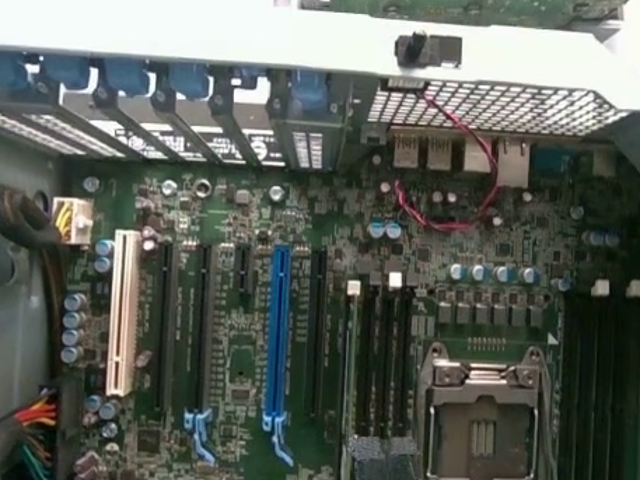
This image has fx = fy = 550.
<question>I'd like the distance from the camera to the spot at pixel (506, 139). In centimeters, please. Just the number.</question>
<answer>28.1</answer>
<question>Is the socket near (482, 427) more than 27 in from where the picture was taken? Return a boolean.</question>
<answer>False</answer>
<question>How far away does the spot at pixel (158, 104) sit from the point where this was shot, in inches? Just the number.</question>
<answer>7.9</answer>
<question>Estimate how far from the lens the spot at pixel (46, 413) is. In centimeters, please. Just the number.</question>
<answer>27.5</answer>
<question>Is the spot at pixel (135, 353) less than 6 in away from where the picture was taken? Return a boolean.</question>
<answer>False</answer>
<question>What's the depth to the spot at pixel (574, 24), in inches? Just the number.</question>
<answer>11.2</answer>
